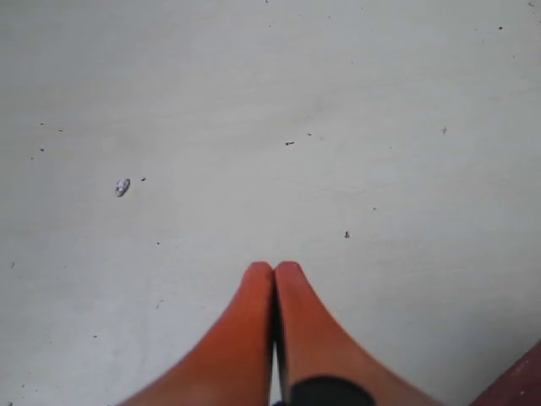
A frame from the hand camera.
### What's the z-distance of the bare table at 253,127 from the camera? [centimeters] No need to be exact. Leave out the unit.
34

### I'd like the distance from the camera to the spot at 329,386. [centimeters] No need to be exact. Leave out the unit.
6

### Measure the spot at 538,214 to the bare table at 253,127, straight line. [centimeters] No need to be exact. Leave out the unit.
22

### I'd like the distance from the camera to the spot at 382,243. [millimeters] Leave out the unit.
287

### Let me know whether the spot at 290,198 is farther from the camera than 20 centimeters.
Yes.

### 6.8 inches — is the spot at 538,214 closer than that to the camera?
No.

